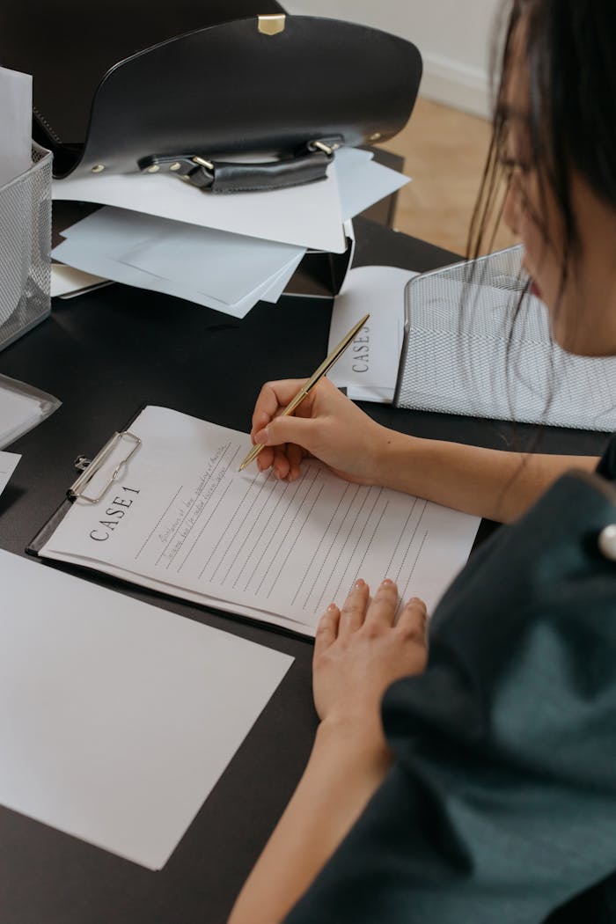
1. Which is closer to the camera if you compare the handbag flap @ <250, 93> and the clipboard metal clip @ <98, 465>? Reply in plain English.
The clipboard metal clip is in front.
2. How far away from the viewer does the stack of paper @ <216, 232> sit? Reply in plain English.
120.8 centimeters or so.
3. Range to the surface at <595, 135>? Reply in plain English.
Approximately 74.5 centimeters.
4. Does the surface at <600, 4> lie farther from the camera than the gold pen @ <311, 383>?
Nope.
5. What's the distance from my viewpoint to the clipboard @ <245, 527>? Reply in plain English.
It's roughly 98.7 centimeters from the lens.
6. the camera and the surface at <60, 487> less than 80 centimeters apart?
Nope.
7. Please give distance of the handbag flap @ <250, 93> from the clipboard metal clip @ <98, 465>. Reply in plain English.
Best guess: 36.6 centimeters.
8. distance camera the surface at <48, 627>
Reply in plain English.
The camera is 91.4 centimeters from the surface at <48, 627>.
